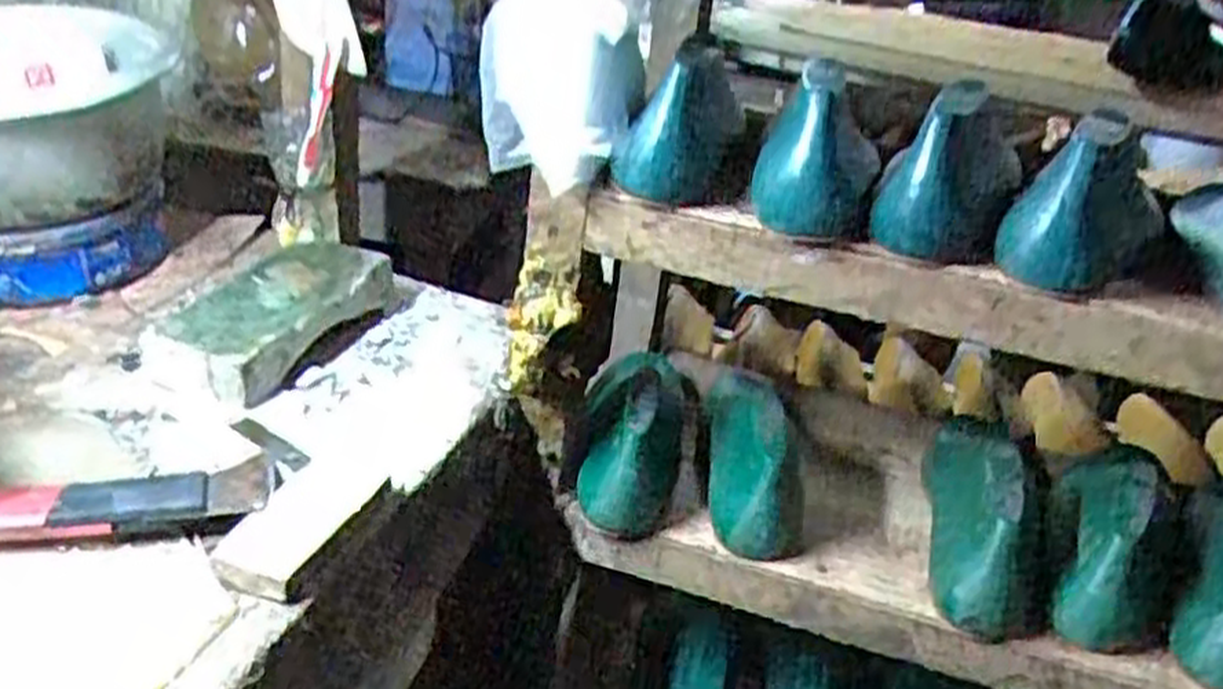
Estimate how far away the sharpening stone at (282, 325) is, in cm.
77.4
